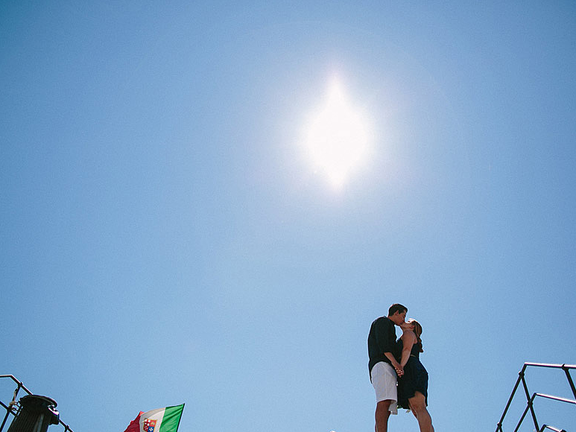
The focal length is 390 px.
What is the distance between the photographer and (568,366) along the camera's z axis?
415 centimetres

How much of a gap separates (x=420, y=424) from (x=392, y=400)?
0.42 m

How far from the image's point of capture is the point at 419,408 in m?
4.76

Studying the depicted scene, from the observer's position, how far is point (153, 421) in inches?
393

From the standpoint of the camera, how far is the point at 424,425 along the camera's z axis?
15.2ft

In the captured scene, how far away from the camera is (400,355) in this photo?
5200 millimetres

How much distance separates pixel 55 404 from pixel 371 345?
7166 mm

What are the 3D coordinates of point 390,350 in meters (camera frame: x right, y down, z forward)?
(1.32, 1.76, 5.02)

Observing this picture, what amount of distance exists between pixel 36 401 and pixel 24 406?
0.21 meters

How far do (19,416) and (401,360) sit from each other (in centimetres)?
761

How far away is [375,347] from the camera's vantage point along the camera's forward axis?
202 inches

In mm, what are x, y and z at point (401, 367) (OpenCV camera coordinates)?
(1423, 1929, 4893)

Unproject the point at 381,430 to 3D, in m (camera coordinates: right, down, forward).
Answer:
(1.12, 2.58, 4.66)

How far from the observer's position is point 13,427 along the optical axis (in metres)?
7.76

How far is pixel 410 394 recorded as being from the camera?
479 cm

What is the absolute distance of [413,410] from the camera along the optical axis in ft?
15.8
